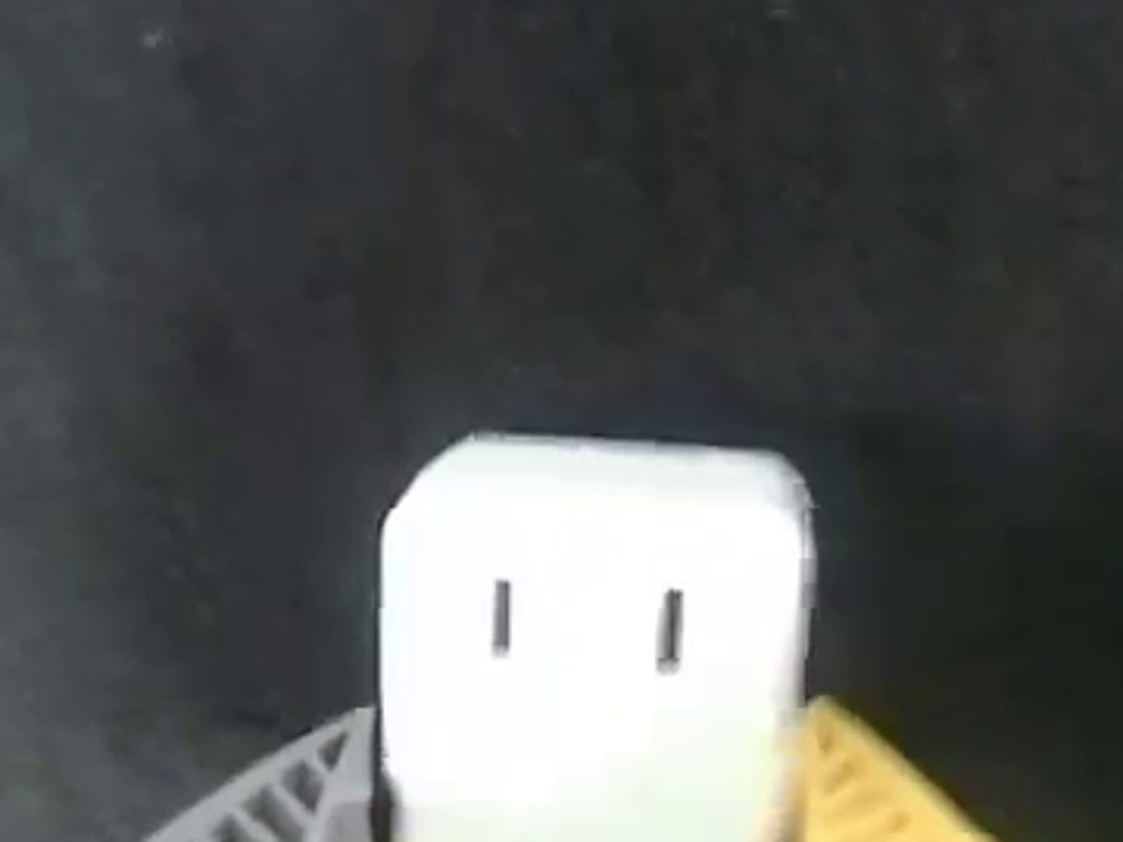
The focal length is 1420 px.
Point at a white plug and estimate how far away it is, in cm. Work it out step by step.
Location: (591, 603)
Opposite edges: (387, 775), (785, 800)
Span in pixels = sqrt((785 - 387)^2 + (800 - 775)^2) = 399 px
True span ≈ 3.1 cm
Distance from the camera = focal length * true span / span in pixels = 1420 * 3.1 / 399 = 11.0 cm
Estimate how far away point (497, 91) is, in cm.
11.7
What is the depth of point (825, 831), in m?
0.103
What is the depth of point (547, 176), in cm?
11.7
